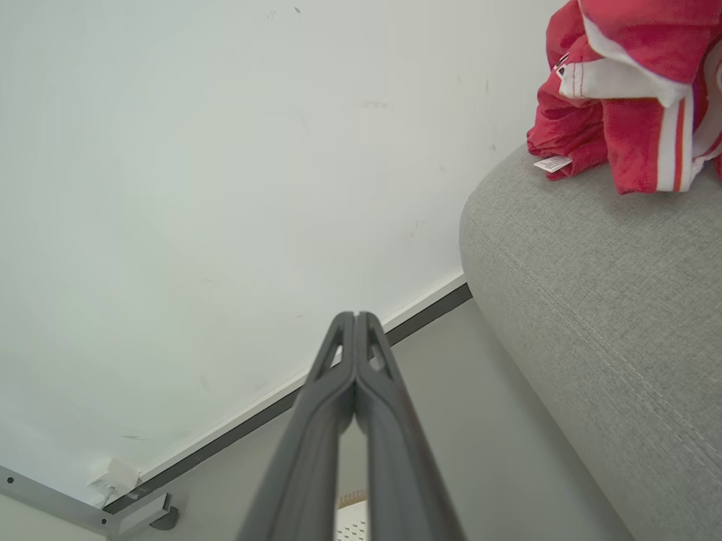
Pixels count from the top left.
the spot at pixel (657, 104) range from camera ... 202 millimetres.
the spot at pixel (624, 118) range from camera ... 215 millimetres.
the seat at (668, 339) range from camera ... 182 millimetres.
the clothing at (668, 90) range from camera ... 172 millimetres.
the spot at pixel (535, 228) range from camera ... 301 millimetres.
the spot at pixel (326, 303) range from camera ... 746 millimetres.
